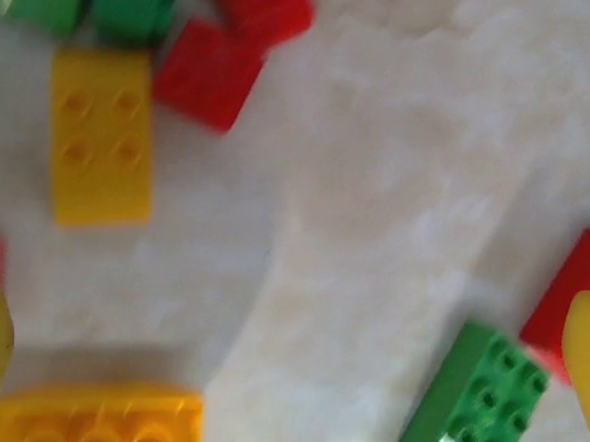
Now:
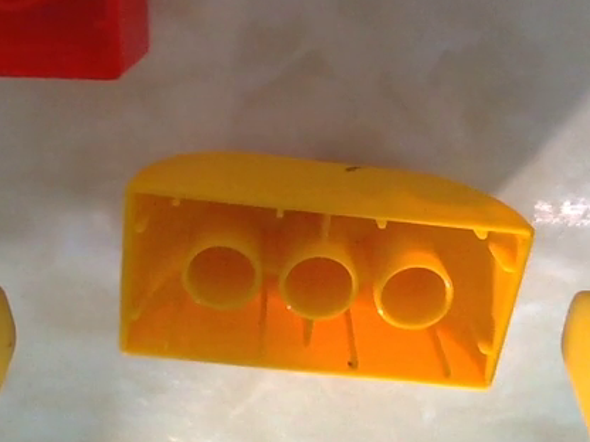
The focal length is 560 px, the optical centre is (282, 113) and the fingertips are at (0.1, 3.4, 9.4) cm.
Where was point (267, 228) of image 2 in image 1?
[67, 428]
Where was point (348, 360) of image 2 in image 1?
out of view
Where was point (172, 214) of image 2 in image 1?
[12, 427]
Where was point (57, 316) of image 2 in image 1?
out of view
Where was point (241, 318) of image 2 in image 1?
out of view
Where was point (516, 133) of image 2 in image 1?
[210, 353]
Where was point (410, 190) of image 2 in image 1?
[143, 392]
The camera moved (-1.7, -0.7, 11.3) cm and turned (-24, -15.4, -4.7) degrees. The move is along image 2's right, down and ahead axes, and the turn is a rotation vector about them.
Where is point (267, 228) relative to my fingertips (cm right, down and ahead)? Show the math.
Same point in image 1: (67, 428)
Lens distortion: small
Without the rotation = (67, 428) rotated by (24, 15.4, 4.7) degrees = (232, 146)
Disparity in y = 146 - 228 = -82 px
Pixels from centre = 146 - 113 = 33 px
Depth = (focal length * move down - pixels from centre * move ahead) / disparity = (560 * (-0.7) - 33 * 11.3) / (-82) = (-392 - 372.9) / (-82) = -764.9 / (-82) = 9.3 cm
Right of the camera = (x - centre x) * depth / focal length = (267 - 282) * 9.3 / 560 = -0.2 cm
Down from the camera = (y - centre y) * depth / focal length = (228 - 113) * 9.3 / 560 = 1.9 cm
Offset = (right, down, depth) - fingertips = (-0.2, 1.9, 9.3) - (0.1, 3.4, 9.4) = (-0.3, -1.5, -0.1) cm
Is that point where the fingertips would close? maybe
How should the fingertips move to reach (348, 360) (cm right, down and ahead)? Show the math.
Same point in image 1: out of view, so can't triangulate
Depth by eye ~ 9.5 cm
Right of the camera = (x - centre x) * depth / focal length = (348 - 282) * 9.5 / 560 = 1.1 cm
Down from the camera = (y - centre y) * depth / focal length = (360 - 113) * 9.5 / 560 = 4.2 cm
Offset = (right, down, depth) - fingertips = (1.1, 4.2, 9.5) - (0.1, 3.4, 9.4) = (1.0, 0.8, 0.1) cm
Is that point where the fingertips would close? yes
